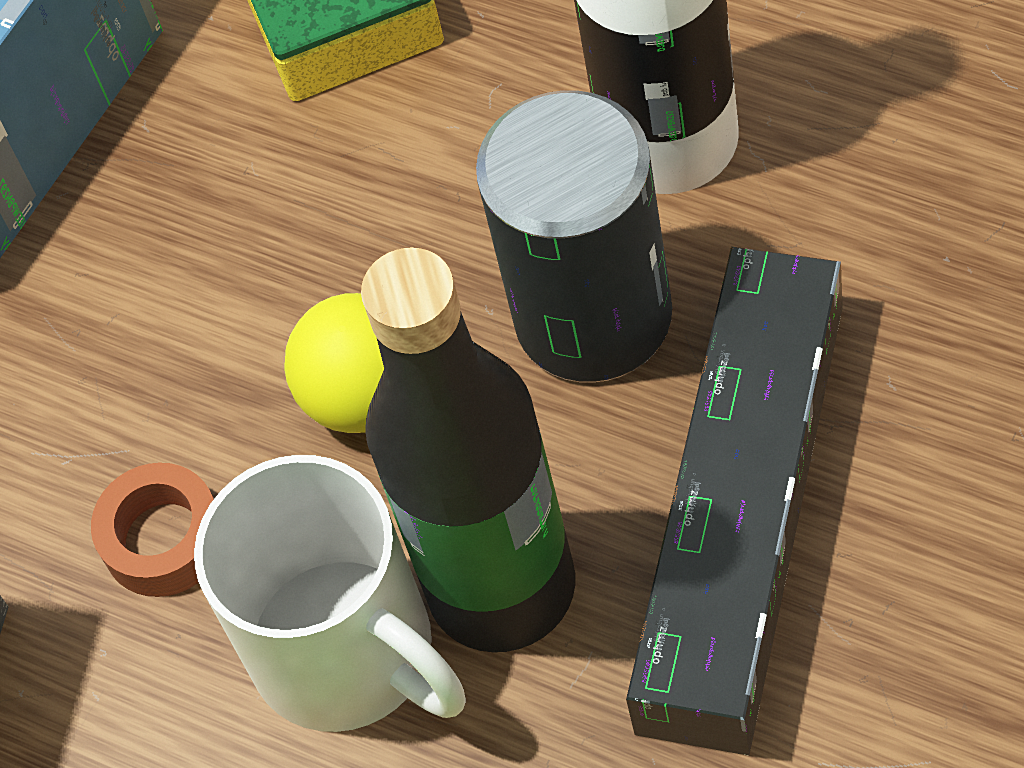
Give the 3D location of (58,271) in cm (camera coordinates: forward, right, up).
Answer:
(116.5, -19.6, 4.9)

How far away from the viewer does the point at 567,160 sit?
1.013 metres

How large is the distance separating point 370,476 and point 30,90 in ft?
0.730

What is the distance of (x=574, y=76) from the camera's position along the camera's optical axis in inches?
46.45

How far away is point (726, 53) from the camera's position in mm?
1090

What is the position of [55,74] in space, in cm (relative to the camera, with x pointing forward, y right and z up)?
(115.3, -19.6, 13.3)

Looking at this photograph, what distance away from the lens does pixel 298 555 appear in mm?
1064

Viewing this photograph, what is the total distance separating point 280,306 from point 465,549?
0.694 feet

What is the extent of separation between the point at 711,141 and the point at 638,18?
0.101m

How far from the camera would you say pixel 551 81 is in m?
1.180

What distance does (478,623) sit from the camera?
1030 mm

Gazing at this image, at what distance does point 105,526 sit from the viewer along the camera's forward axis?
1.081 metres

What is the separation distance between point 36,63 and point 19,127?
29 mm

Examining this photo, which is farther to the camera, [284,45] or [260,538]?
[284,45]

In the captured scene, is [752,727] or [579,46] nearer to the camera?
[752,727]

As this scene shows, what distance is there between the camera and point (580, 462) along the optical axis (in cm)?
108.9

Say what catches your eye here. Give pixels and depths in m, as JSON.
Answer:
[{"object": "can", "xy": [577, 234], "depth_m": 1.001}]
